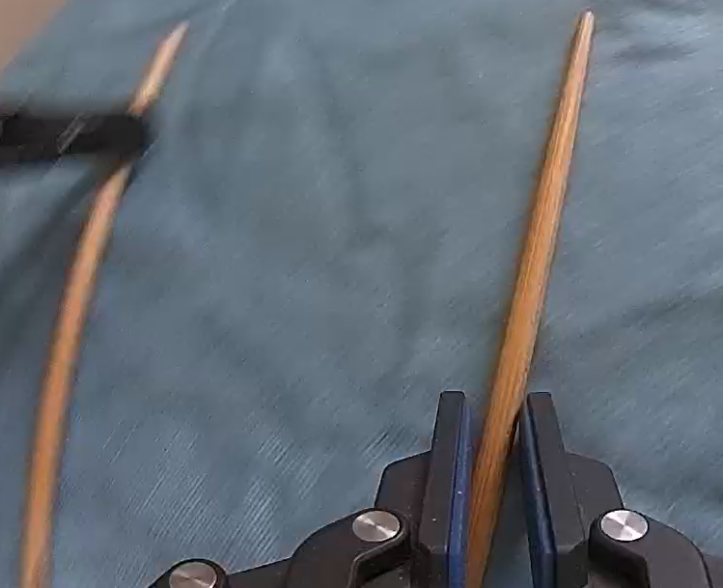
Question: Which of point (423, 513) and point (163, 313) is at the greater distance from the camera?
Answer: point (163, 313)

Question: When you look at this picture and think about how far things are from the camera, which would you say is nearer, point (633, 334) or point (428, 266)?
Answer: point (633, 334)

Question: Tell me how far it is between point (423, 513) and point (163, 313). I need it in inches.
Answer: 4.5

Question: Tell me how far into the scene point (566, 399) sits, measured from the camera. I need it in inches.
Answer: 4.9

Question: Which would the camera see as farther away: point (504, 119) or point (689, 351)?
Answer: point (504, 119)

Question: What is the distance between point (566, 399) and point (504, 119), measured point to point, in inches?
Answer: 3.2

